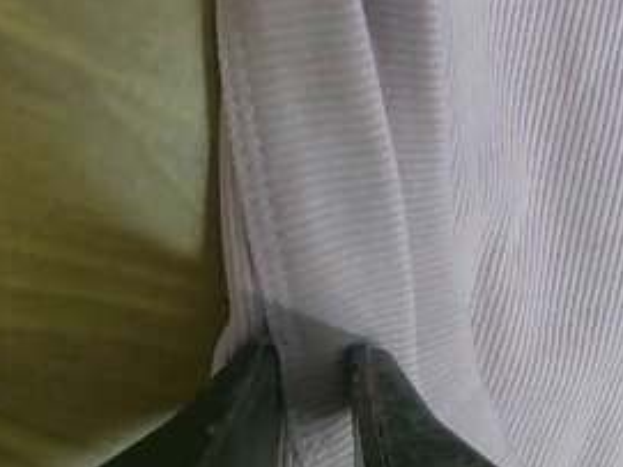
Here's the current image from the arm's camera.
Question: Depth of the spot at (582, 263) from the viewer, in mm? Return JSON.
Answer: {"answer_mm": 170}

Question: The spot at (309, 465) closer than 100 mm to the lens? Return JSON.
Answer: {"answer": false}

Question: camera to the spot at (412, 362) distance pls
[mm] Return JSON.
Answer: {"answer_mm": 157}

